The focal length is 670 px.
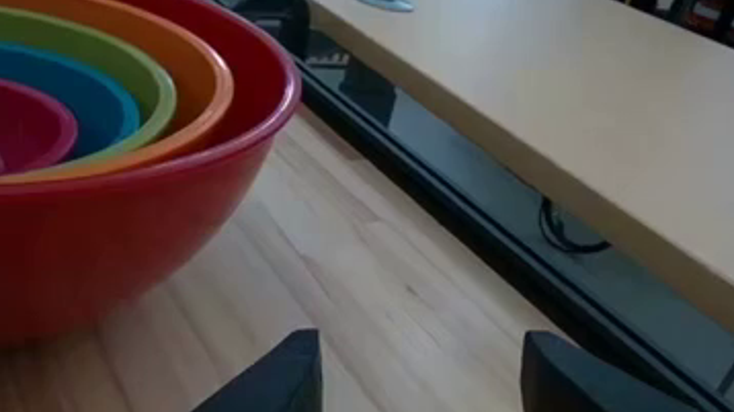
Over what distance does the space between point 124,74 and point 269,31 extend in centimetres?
39.7

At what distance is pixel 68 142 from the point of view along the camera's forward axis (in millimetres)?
270

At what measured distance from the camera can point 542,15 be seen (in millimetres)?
910

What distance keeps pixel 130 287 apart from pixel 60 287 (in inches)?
1.16

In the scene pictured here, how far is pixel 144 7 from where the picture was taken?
352mm

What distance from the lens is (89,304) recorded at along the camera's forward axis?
22.3 centimetres

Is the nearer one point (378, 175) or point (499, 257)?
point (499, 257)

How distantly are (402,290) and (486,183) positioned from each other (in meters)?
0.166

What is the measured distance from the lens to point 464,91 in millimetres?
545

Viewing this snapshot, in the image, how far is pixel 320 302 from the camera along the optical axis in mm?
323

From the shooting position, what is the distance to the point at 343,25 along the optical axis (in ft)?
2.128

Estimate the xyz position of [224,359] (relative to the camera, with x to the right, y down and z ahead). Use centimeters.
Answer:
(-6.0, 6.4, 27.4)

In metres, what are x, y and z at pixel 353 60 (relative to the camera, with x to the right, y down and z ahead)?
(-0.014, -0.144, 0.668)

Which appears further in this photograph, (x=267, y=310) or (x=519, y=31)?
(x=519, y=31)

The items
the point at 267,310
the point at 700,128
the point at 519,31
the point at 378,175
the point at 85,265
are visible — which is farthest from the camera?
the point at 519,31

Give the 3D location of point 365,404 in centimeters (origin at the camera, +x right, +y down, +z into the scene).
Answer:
(-0.1, 8.2, 27.0)

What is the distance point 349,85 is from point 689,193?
1.024 ft

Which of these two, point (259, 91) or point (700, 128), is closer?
point (259, 91)

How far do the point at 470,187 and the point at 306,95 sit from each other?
0.527 ft

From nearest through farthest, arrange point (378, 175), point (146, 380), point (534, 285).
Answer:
point (146, 380) → point (534, 285) → point (378, 175)

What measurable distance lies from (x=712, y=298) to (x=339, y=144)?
0.875 ft

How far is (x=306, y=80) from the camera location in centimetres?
54.9

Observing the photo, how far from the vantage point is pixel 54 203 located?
0.579 feet
